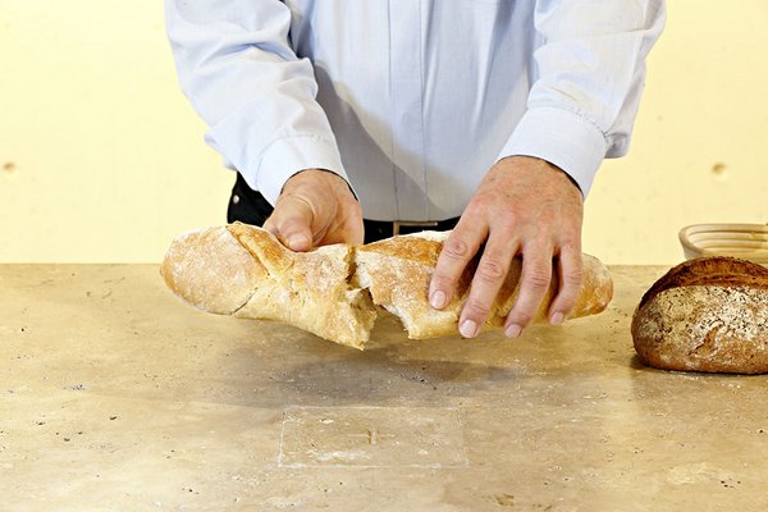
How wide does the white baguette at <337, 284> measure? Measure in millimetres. That'd be about 86 millimetres.
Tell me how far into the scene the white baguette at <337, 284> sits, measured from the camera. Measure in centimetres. Maybe 147.6 centimetres.
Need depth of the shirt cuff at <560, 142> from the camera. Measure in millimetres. Estimated at 1542 millimetres.
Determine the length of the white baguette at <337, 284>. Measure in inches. close to 15.9 inches
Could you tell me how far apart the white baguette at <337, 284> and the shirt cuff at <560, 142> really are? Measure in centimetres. About 25.3 centimetres, straight-line.
